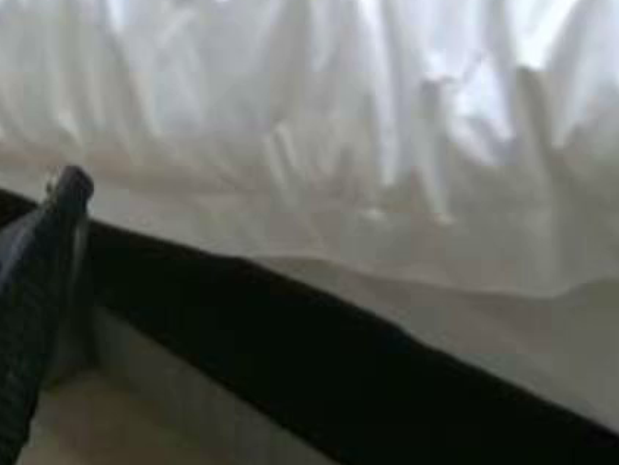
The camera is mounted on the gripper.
[INFO] front-most of the surface at (556, 423), the surface at (197, 159): the surface at (556, 423)
[INFO] the surface at (219, 288) minus the surface at (365, 292) depth: 141 millimeters
[INFO] camera-to-white duvet at (518, 33) distance: 405 millimeters
[INFO] depth of the surface at (143, 415): 1028 millimeters
[INFO] the surface at (546, 192) z distance from camera: 383 millimeters
[INFO] the white duvet at (518, 33) ↔ the surface at (546, 192) distance: 73 millimeters
